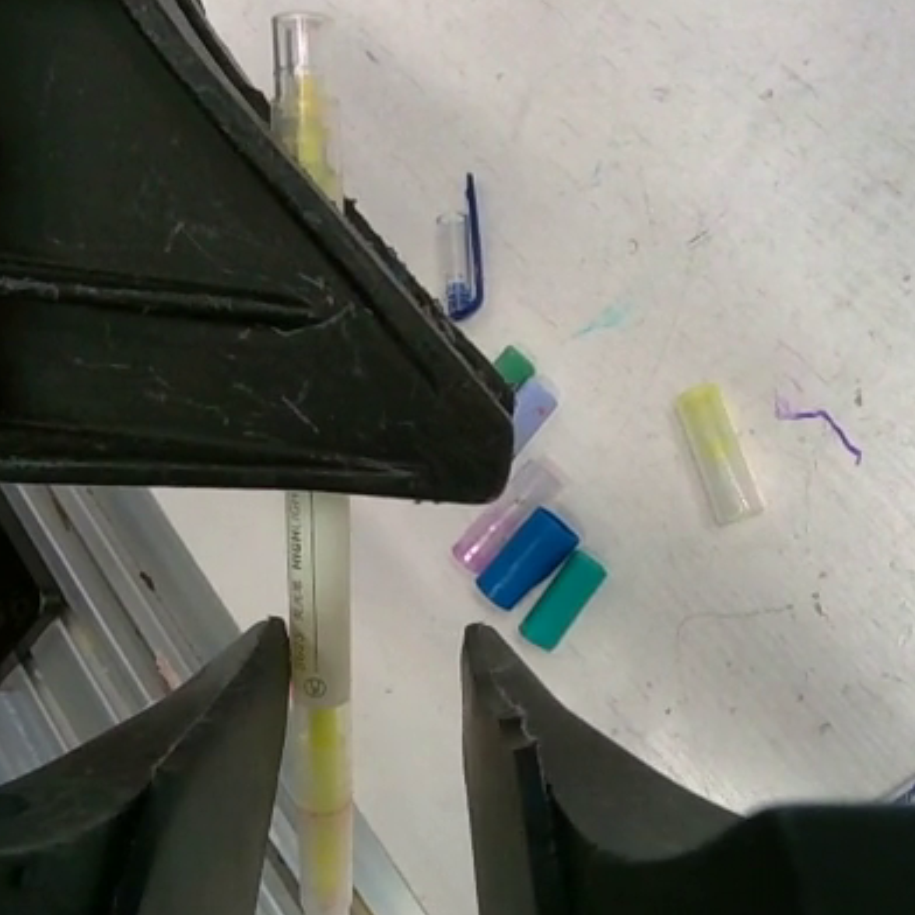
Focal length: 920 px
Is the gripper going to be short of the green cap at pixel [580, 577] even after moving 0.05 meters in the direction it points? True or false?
true
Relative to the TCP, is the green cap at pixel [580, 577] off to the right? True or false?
true
